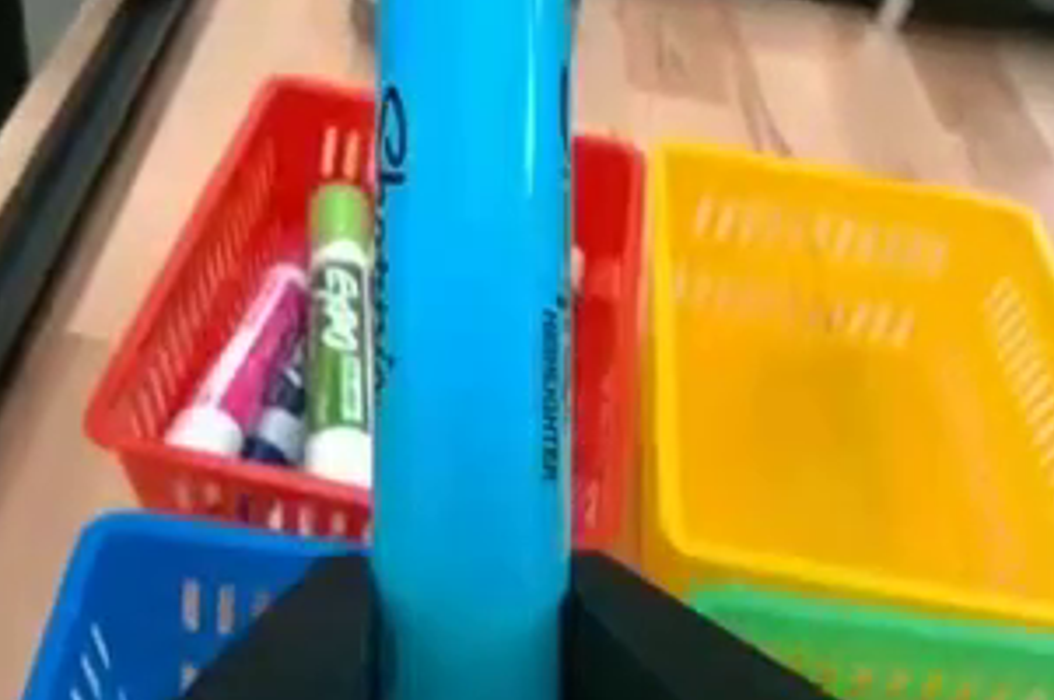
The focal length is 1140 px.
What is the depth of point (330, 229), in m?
0.326
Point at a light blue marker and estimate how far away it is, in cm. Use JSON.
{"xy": [474, 15], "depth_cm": 9.2}
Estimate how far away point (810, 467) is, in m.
0.324
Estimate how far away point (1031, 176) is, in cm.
44.8
